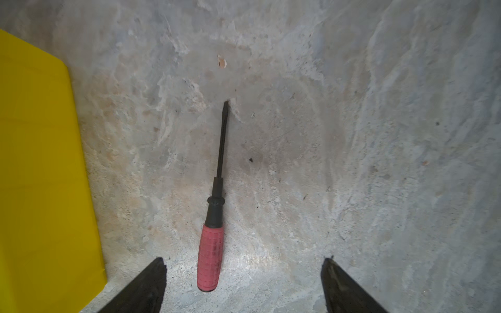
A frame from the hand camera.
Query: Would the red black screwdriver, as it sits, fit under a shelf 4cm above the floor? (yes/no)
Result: Yes.
